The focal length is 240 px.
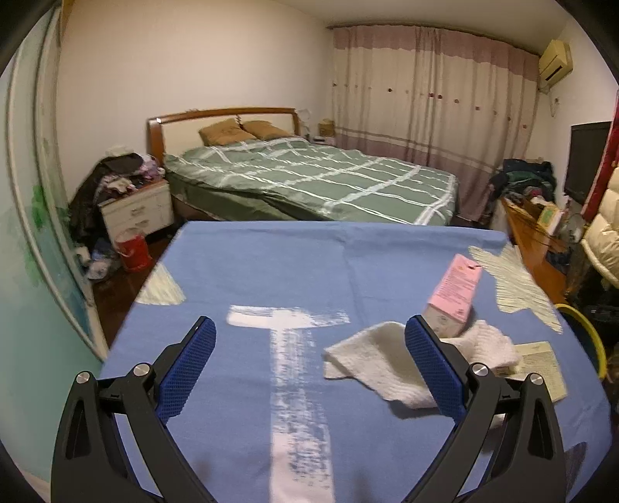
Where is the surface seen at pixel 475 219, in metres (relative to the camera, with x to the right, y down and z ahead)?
(2.106, -0.451, 2.398)

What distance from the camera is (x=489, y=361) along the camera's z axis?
13.6 centimetres

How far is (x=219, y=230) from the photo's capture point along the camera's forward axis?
33.7cm

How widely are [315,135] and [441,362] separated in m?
3.692

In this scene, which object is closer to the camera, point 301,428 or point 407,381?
point 301,428

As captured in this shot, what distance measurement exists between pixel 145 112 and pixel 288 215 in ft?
5.792

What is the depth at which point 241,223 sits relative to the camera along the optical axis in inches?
13.99

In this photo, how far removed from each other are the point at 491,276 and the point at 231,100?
8.733 ft

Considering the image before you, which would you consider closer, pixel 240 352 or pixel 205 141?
pixel 240 352

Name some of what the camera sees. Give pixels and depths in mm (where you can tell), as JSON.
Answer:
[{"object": "pink milk carton", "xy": [455, 293], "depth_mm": 191}, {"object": "green bed", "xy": [309, 181], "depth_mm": 1249}, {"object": "flat paper packet", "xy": [540, 363]}, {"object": "red bucket", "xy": [134, 252], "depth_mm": 1351}, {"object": "white crumpled tissue", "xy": [383, 363], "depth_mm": 178}, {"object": "blue-clothed table", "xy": [271, 271], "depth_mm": 286}]

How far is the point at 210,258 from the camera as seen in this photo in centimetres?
29.3

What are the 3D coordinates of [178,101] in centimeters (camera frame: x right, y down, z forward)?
(-119.0, -142.4, 162.7)

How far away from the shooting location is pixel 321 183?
1230 millimetres

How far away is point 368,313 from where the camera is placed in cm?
23.7

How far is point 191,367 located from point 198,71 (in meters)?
2.575

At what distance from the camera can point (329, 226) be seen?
0.354 metres

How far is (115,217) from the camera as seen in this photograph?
1.298m

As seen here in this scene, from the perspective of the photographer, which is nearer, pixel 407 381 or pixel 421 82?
pixel 407 381
